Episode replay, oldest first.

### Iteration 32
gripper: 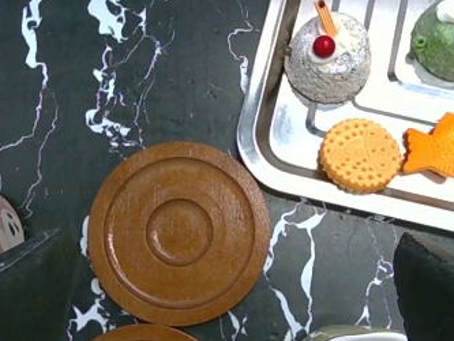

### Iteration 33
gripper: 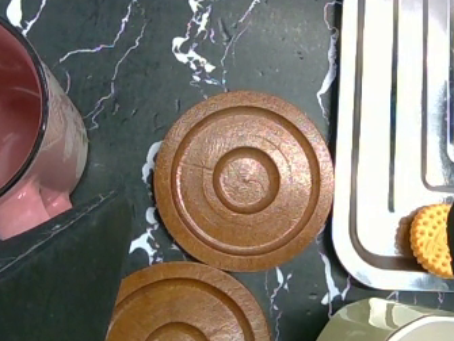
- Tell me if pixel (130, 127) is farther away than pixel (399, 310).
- yep
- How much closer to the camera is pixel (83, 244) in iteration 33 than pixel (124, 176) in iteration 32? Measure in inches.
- 8.2 inches
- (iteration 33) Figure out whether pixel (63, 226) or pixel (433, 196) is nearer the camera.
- pixel (63, 226)
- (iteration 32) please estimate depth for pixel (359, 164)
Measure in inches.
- 12.3 inches
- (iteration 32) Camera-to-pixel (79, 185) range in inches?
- 13.3 inches
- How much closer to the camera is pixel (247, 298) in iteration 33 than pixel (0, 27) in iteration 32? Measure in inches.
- 2.0 inches
